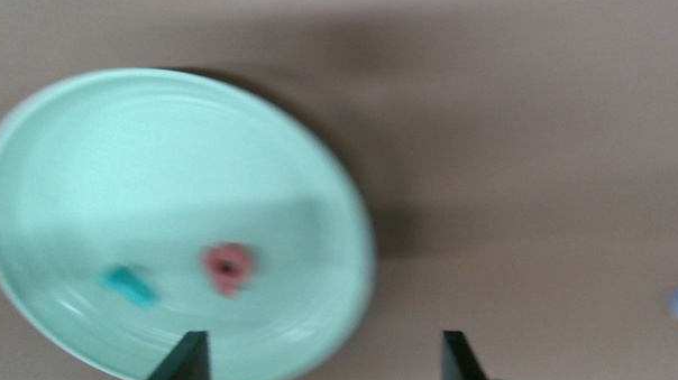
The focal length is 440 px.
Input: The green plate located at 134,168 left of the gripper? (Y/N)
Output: Y
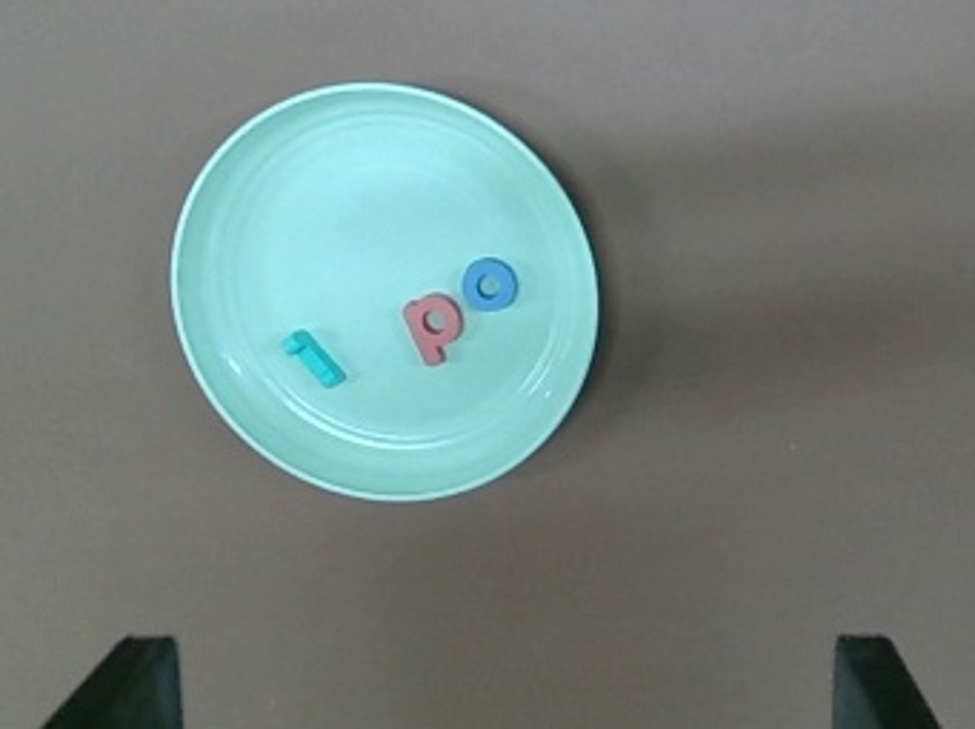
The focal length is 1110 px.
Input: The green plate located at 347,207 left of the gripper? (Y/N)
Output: Y
